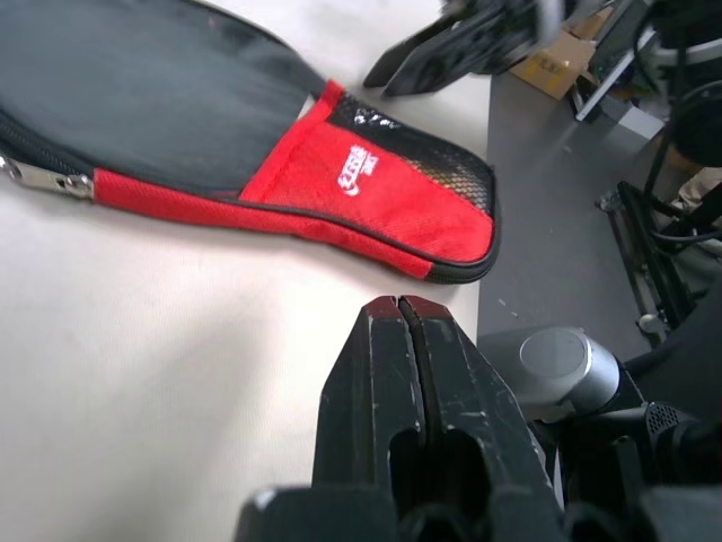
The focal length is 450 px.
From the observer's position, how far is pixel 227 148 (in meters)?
0.222

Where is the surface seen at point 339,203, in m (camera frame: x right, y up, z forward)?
(-0.011, 0.033, 0.214)

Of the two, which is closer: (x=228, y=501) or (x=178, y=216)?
(x=228, y=501)

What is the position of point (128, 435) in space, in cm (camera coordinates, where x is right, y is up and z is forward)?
(-7.7, -5.3, 14.5)

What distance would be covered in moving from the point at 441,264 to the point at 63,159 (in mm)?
166

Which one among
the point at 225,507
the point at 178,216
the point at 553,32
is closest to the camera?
the point at 225,507

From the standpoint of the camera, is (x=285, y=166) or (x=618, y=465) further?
(x=618, y=465)

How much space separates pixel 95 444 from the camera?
14.1 centimetres

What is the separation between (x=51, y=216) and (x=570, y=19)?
0.290 meters

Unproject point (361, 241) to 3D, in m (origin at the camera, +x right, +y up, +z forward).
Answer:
(-0.001, 0.015, 0.207)

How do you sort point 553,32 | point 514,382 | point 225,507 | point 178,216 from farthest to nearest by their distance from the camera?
point 514,382
point 553,32
point 178,216
point 225,507

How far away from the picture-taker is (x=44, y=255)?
0.553 feet

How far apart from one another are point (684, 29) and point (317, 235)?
0.256m

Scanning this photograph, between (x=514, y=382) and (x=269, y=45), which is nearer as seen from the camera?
(x=269, y=45)

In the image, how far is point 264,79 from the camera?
270 millimetres

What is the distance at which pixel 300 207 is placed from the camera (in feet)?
0.673

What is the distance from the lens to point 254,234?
0.686 ft

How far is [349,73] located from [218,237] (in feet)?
0.640

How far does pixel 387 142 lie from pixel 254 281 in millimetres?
116

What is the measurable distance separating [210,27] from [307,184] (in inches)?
5.71

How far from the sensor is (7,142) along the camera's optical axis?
0.179 meters

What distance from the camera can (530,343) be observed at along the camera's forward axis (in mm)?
405

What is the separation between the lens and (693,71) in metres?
0.272
